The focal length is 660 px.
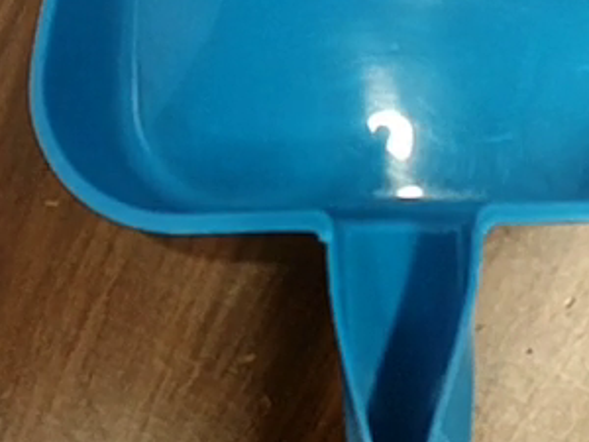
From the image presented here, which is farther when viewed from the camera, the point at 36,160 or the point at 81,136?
the point at 36,160

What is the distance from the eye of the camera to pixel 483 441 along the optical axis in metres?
0.118

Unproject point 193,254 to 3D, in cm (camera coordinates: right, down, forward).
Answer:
(-1.9, 0.6, 12.0)

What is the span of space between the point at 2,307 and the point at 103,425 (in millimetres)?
30

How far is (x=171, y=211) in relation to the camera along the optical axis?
98 millimetres

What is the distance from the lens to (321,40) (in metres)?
0.113

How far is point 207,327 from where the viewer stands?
0.120 metres

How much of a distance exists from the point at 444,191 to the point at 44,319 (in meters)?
0.079

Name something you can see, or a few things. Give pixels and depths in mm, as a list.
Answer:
- blue dustpan [344, 54]: 113 mm

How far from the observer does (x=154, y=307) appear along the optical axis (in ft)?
0.396

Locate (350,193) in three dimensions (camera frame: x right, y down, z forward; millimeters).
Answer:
(10, -5, 112)

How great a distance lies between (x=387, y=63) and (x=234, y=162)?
32 mm

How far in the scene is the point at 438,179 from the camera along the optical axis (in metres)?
0.111

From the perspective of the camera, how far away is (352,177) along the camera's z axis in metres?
0.112

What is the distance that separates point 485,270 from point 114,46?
0.259ft

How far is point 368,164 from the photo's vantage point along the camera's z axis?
0.112 metres

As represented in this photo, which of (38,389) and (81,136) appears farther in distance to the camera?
(38,389)

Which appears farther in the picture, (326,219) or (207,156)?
(207,156)
